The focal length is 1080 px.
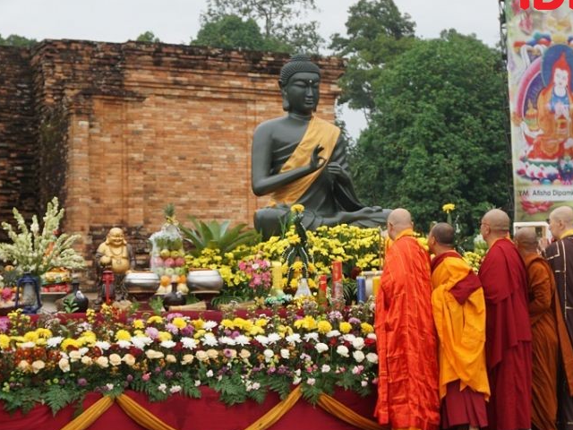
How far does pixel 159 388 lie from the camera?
6.08m

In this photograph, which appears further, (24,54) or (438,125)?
(438,125)

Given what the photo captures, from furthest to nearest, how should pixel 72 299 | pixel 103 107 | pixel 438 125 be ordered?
pixel 438 125 > pixel 103 107 > pixel 72 299

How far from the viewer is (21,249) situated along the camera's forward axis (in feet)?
25.6

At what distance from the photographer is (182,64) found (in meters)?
19.4

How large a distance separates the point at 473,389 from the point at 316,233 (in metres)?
3.46

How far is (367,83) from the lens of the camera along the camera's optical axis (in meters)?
35.5

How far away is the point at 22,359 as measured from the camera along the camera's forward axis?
583 cm

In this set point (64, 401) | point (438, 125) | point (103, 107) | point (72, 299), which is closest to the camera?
point (64, 401)

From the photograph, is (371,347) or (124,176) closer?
(371,347)

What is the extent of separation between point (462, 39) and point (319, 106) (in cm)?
1501

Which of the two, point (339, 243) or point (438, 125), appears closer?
point (339, 243)

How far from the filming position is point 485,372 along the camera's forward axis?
6.29 metres

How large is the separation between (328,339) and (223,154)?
13127 millimetres

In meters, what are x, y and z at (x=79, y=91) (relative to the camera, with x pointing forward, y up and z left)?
(18.63, 2.11, 3.55)

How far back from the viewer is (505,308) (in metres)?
6.35

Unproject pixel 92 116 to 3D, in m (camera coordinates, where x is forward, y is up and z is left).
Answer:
(18.41, 1.68, 3.28)

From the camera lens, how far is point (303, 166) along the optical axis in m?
10.2

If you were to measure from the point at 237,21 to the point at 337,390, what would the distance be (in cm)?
2861

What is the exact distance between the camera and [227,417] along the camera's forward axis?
20.5 ft

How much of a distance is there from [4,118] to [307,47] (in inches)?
730

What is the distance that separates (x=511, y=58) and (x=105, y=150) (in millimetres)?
7501

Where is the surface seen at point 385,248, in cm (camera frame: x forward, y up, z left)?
(761, -24, -70)
